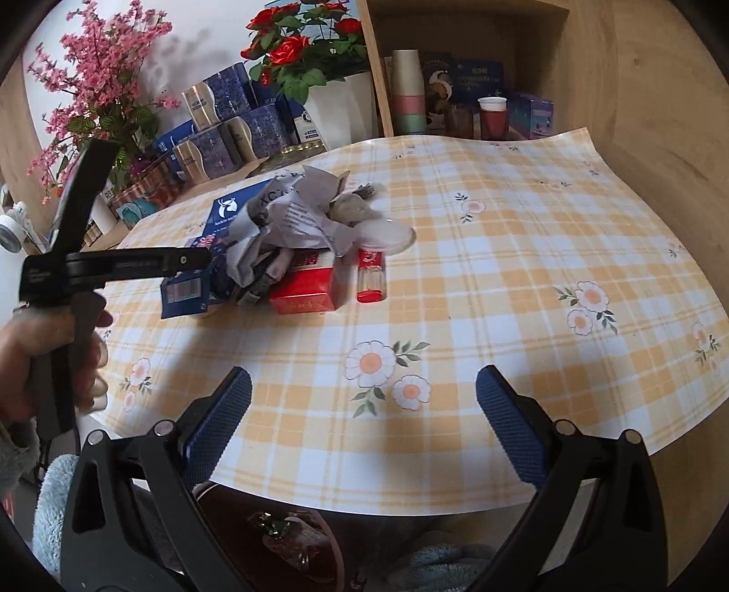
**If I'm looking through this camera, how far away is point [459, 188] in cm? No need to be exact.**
35 cm

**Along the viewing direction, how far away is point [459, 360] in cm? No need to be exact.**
19 cm

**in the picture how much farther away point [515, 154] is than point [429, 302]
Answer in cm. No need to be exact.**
19 cm

